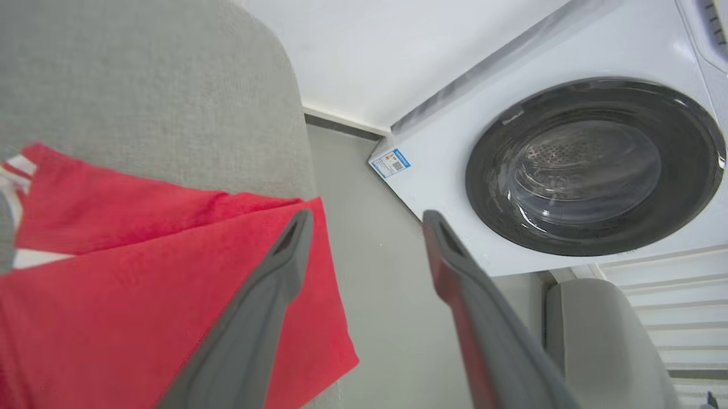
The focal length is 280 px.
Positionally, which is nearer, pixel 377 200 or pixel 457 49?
pixel 457 49

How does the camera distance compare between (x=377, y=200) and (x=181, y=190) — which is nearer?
(x=181, y=190)

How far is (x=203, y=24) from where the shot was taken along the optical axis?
0.898 ft

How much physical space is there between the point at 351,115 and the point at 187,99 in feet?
1.589

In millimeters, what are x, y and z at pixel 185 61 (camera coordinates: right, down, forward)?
(-156, -124, 240)

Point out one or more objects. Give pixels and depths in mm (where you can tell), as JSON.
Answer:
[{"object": "garment", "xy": [141, 273]}, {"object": "washing machine", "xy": [569, 165], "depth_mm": 552}]

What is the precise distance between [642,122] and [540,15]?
259mm

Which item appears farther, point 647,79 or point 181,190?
point 647,79

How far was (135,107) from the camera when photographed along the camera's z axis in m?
0.197

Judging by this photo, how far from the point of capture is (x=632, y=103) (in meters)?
0.417

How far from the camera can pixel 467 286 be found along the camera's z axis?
7.4 cm

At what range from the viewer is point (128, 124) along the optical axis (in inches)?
7.49

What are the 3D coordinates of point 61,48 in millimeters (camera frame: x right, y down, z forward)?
(-207, -106, 177)

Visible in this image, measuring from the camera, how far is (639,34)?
1.202ft

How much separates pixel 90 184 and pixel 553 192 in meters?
0.742

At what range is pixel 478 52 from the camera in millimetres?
548

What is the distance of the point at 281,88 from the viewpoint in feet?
1.072

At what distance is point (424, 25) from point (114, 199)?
0.549m
